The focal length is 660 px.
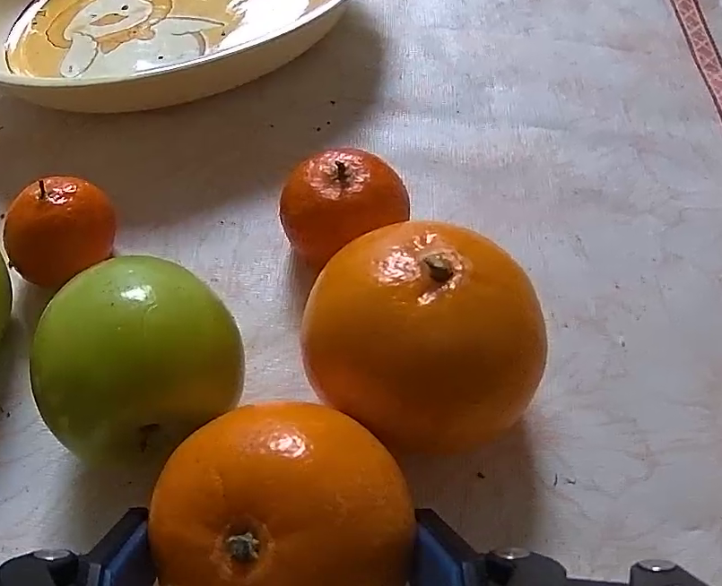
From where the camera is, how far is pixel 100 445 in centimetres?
14.4

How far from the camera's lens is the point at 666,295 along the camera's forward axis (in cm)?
20.7

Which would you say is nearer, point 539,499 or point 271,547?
point 271,547

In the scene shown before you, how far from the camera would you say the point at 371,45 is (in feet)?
0.908

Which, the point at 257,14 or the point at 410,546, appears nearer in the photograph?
the point at 410,546

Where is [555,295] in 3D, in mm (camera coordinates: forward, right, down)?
(205, 61, 0)

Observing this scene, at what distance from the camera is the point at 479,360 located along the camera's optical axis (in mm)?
143

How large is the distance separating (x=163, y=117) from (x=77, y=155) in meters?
0.037

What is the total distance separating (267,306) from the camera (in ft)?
0.659

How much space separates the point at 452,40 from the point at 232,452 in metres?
0.227

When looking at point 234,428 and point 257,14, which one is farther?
point 257,14

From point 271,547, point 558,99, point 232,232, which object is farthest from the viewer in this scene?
point 558,99

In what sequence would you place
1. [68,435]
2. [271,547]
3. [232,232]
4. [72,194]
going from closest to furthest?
[271,547] < [68,435] < [72,194] < [232,232]

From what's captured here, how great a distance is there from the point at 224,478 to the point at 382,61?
20.8 cm

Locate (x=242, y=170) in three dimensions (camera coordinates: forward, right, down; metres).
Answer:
(0.233, -0.041, -0.044)

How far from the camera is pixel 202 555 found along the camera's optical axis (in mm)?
108

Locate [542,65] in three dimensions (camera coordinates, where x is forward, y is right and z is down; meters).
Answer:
(0.272, 0.080, -0.099)

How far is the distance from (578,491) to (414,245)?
0.263 ft

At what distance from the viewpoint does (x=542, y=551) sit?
0.524 ft

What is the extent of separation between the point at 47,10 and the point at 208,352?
25.0cm

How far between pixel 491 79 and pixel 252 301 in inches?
5.60

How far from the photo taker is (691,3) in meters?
0.306

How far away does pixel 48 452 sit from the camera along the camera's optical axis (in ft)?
0.563
